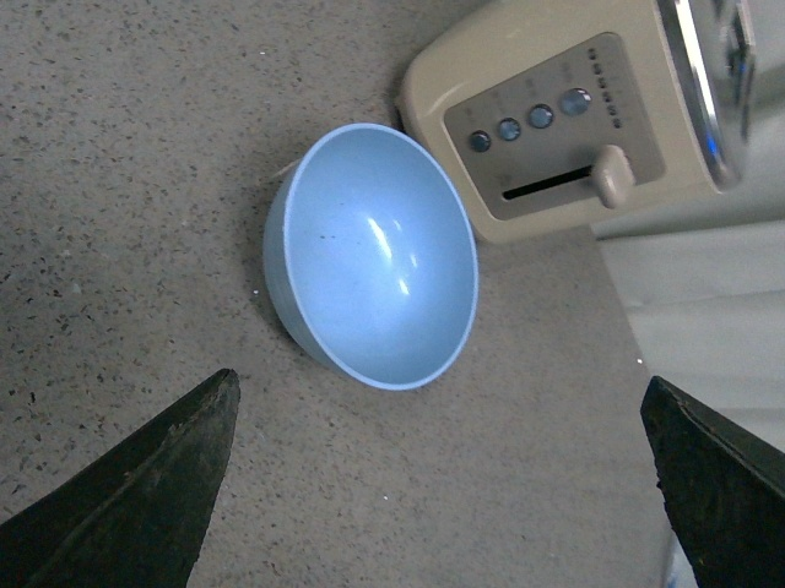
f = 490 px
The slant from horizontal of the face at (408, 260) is 52 degrees.
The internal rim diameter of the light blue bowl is 129 mm.
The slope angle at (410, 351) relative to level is 66 degrees.
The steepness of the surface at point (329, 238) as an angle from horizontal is 11 degrees.
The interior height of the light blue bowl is 55 mm.
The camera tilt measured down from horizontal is 44 degrees.
